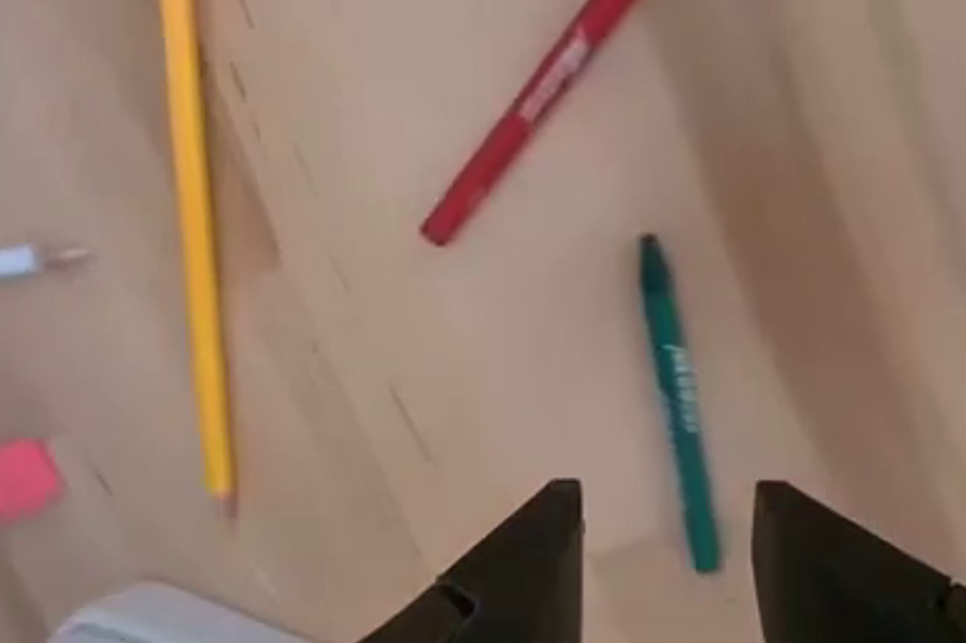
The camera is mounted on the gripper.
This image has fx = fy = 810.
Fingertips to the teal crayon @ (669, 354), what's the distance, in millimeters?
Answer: 96 millimeters
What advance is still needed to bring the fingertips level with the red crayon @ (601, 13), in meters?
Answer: 0.11 meters
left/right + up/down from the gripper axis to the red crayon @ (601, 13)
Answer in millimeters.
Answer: 10 millimeters to the left, 68 millimeters up
